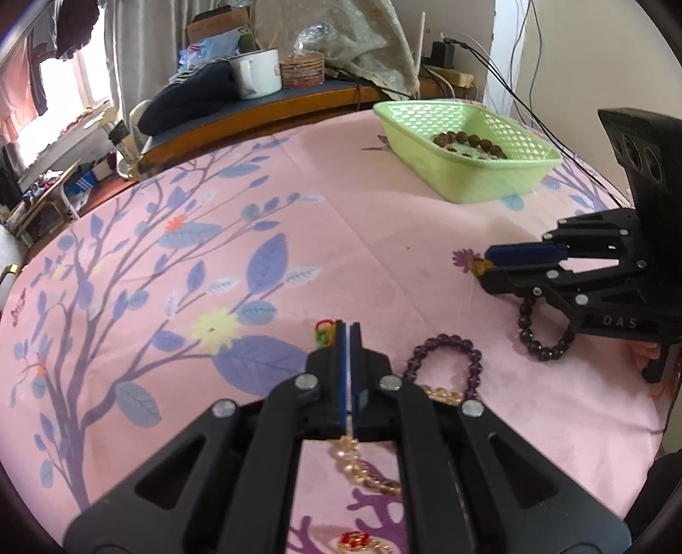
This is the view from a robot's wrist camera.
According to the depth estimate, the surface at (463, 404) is 2.6in from the camera.
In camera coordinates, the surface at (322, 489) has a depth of 3.5in.
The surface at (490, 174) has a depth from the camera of 6.9in.
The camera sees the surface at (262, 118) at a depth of 13.6in.
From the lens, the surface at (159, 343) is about 5.3in away.
